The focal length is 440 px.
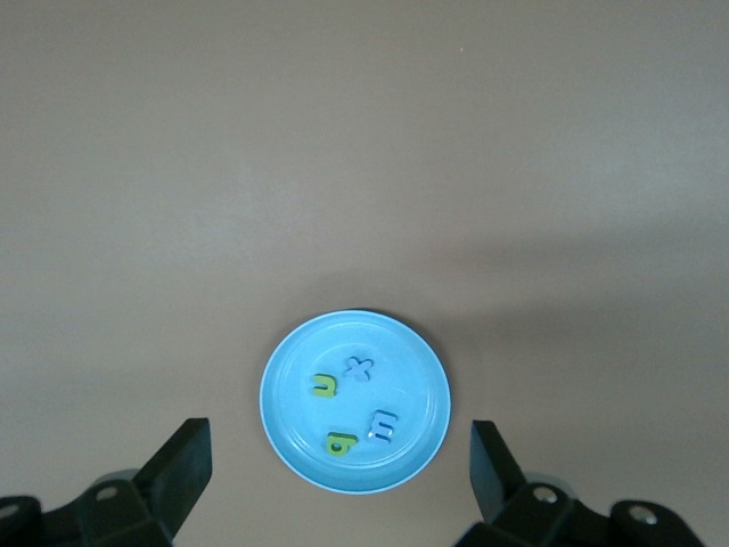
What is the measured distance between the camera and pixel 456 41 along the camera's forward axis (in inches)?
17.40

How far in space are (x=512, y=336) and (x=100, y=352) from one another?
457 mm

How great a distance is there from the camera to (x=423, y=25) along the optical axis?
17.41 inches

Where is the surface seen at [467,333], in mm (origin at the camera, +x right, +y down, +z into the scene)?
(106, 59, 471)

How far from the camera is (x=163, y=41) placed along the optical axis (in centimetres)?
45.8

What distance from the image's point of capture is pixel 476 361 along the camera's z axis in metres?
0.47

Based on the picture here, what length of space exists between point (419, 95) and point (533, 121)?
118 millimetres

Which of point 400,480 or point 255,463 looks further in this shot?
point 255,463

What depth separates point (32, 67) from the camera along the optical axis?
468mm

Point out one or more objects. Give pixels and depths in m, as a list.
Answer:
- blue plate (292, 402): 0.482 m

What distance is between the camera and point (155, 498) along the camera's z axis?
11.4 cm

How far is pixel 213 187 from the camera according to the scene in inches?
18.50

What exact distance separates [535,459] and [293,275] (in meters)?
0.33

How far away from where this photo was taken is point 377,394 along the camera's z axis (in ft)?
1.57

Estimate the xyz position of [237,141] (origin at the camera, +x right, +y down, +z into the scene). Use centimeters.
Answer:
(-13.8, -14.4, 46.4)

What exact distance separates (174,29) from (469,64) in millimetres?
308

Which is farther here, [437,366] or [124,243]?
[124,243]
